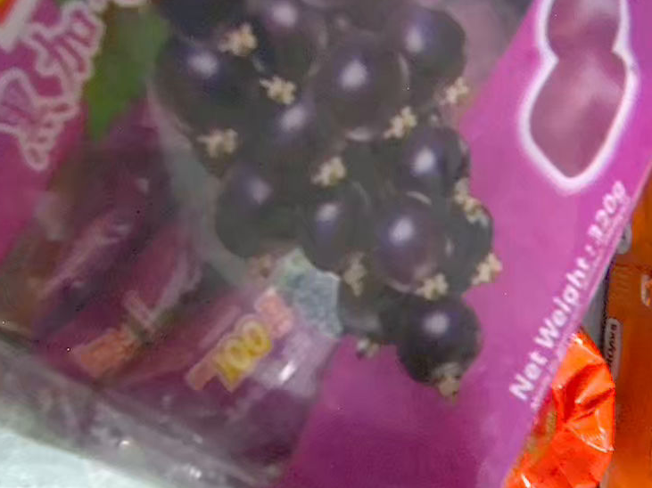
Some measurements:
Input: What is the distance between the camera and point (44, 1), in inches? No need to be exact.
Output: approx. 3 in
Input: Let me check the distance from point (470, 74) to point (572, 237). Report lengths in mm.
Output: approx. 33 mm
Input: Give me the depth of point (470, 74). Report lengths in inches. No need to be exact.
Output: approx. 4 in
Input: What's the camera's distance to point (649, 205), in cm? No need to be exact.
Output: approx. 19 cm
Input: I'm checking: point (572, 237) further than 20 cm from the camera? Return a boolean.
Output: false
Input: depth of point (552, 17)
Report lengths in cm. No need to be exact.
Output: approx. 10 cm
